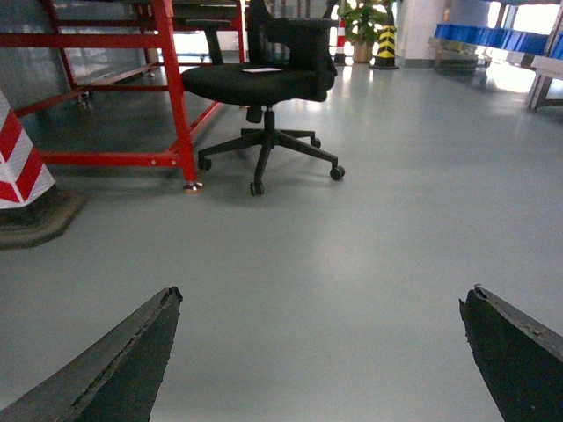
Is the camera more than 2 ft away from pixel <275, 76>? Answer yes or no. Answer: Yes.
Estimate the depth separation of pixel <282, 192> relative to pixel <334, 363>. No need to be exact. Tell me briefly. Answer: Around 2 ft deeper.
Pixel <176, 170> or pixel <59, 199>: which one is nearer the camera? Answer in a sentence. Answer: I'd say pixel <59, 199>.
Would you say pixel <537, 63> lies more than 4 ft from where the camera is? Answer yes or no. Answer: Yes.
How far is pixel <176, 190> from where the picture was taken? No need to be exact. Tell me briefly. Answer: Roughly 5 ft.
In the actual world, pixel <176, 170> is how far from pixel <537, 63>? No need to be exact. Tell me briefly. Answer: Best guess: 8 ft.
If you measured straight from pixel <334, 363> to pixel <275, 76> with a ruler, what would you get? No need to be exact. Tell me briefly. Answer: Roughly 3 ft.
